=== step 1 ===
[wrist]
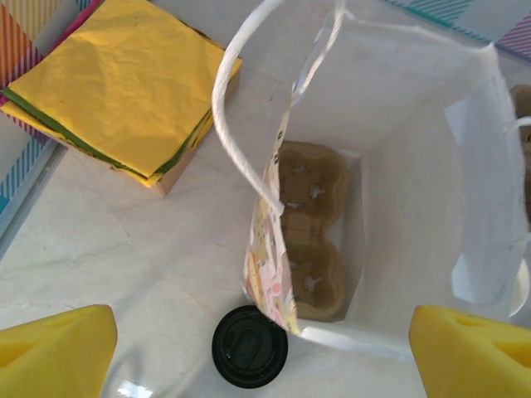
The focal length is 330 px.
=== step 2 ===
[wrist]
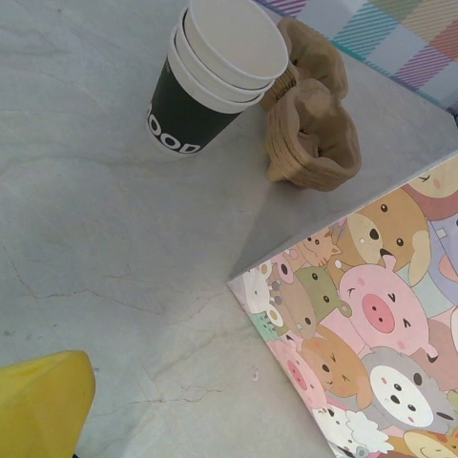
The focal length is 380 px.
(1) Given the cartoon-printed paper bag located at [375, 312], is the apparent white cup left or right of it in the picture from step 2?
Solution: Left.
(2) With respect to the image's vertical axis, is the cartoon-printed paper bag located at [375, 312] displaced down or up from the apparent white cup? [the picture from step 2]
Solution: Down.
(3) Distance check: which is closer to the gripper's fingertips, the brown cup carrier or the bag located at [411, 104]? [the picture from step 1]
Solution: The bag.
